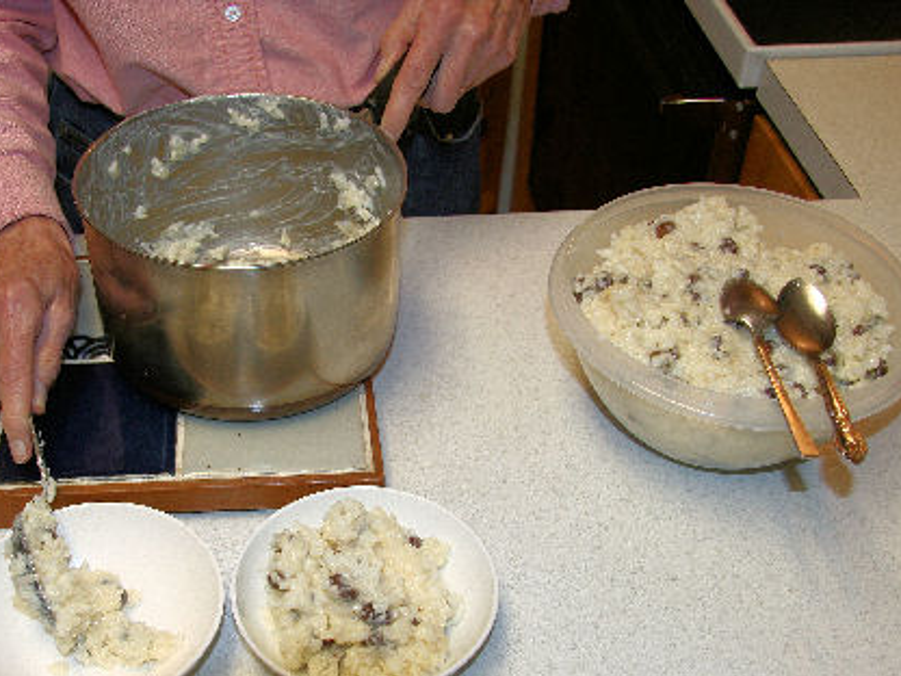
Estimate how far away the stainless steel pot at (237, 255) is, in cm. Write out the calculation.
Opposite edges: (71, 193), (406, 193)
Physical size: about 31.0 cm
Apparent size = 406 - 71 = 335 px
Focal length: about 1020 px
Distance from the camera = focal length * physical size / apparent size = 1020 * 31.0 / 335 = 94.4 cm
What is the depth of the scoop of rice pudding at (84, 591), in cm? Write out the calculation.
Opposite edges: (21, 512), (163, 661)
Physical size: about 15.9 cm
Apparent size = sqrt((163 - 21)^2 + (661 - 512)^2) = 206 px
Distance from the camera = focal length * physical size / apparent size = 1020 * 15.9 / 206 = 78.7 cm
